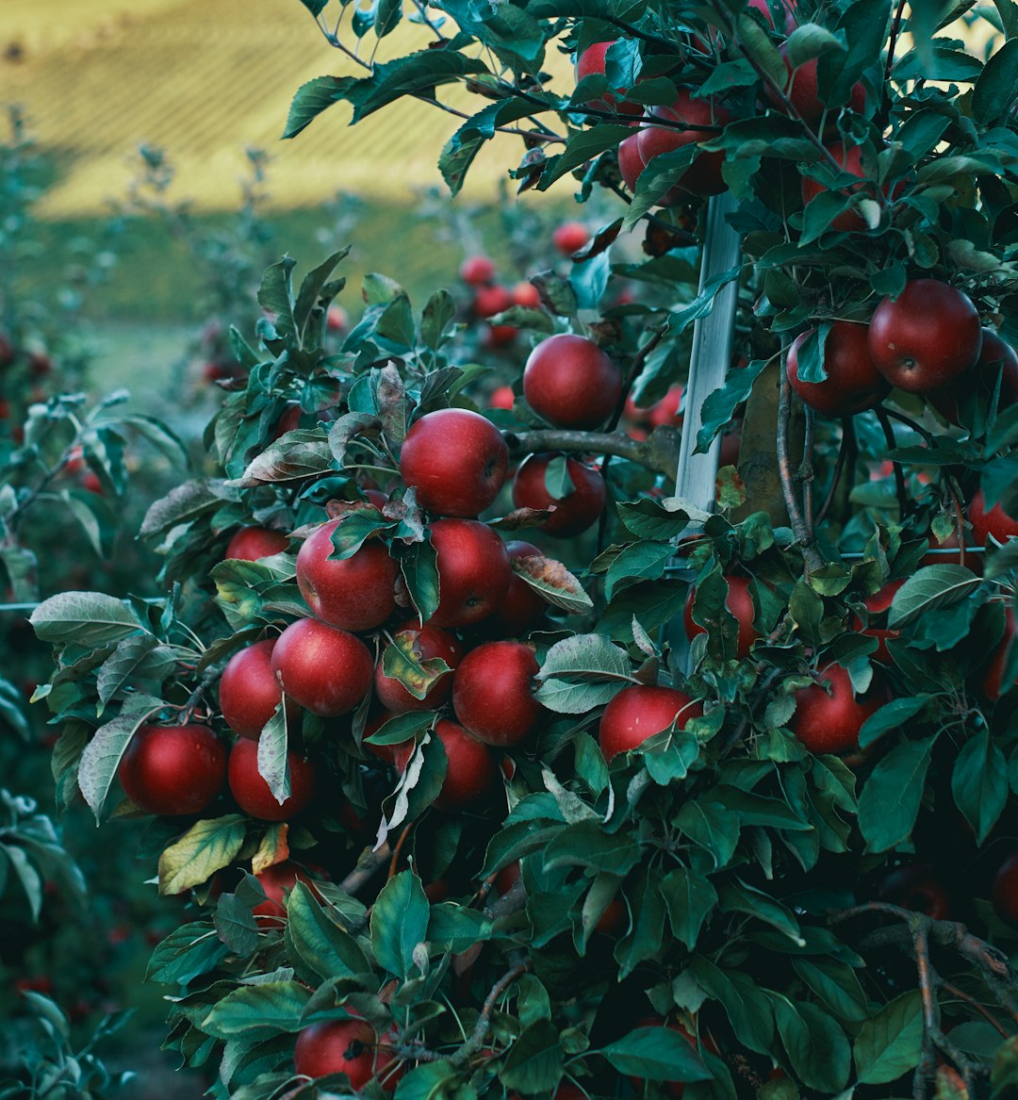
est. distance the green leaf at [894, 795] to the ripe red apple at [925, 336] (centimetres): 31.1
depth reading for the spot at pixel [503, 755] (centimetres): 125.9
range to the green leaf at [894, 795] (centimetres): 110.9
distance from the spot at pixel [873, 583] to the spot at pixel [971, 240] (centimetres): 25.1
the ripe red apple at [925, 336] depth value (centimetres): 114.4
the spot at pixel [873, 583] depth value (centimetres): 115.8
